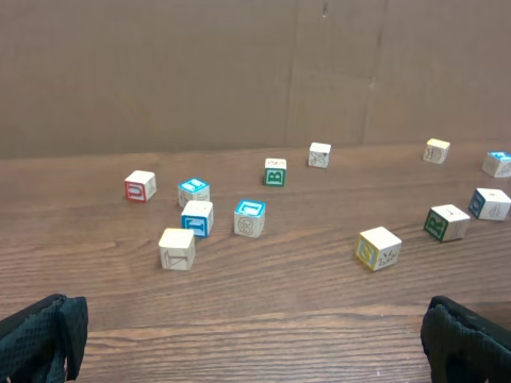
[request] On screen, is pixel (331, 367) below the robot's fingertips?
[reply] Yes.
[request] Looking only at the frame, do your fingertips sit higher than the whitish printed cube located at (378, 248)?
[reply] No.
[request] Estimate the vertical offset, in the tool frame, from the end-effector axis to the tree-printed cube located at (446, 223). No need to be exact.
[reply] The up/down move of the end effector in its own frame that lines it up with the tree-printed cube located at (446, 223) is 13 centimeters down.
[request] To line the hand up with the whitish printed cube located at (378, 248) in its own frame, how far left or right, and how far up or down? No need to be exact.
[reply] The alignment correction needed for the whitish printed cube located at (378, 248) in the gripper's own frame is 14 centimeters right and 13 centimeters down.
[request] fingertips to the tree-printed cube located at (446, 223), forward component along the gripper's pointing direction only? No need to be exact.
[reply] For the fingertips to be even with the tree-printed cube located at (446, 223), the arm must advance 26 centimeters.
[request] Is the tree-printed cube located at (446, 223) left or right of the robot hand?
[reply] Compared with the jaws, the tree-printed cube located at (446, 223) is off to the right.
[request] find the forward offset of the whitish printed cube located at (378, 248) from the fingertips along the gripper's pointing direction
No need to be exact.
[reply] The gripper's remaining advance to be level with the whitish printed cube located at (378, 248) is 21 centimeters.
